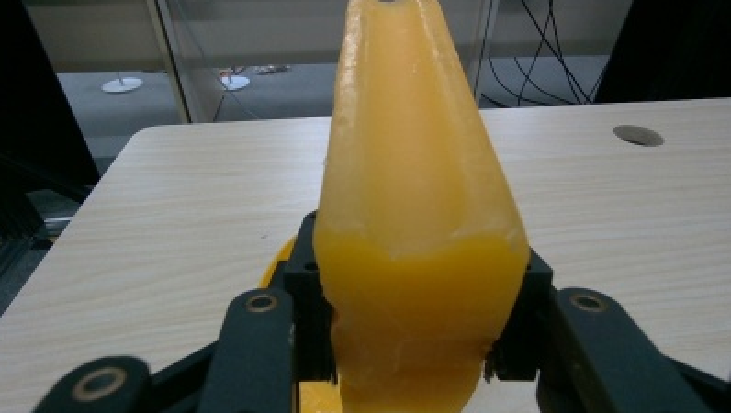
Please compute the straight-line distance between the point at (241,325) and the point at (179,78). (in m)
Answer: 1.849 meters
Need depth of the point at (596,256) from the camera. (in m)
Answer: 0.296 meters
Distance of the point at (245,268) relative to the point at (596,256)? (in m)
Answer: 0.257 meters
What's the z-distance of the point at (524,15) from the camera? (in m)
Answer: 1.552 meters
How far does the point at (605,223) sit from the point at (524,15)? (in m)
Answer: 1.501 meters
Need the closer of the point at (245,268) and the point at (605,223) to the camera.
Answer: the point at (245,268)
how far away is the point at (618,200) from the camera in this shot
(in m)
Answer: 0.355 meters
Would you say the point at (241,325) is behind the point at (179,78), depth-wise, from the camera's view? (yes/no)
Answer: no
